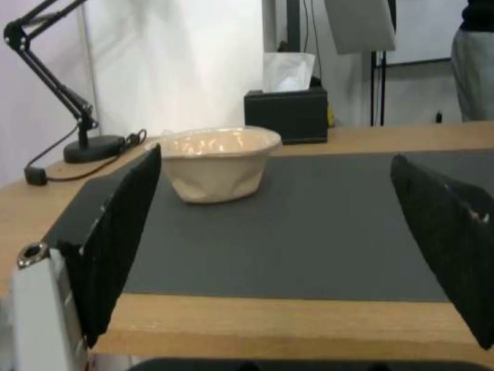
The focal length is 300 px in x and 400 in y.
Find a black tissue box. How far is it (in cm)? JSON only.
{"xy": [296, 115], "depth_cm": 71.0}
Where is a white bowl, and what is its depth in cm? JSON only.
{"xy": [212, 165], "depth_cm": 42.3}
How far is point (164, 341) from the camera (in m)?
0.272
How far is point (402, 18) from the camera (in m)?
2.559
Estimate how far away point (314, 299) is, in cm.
28.9
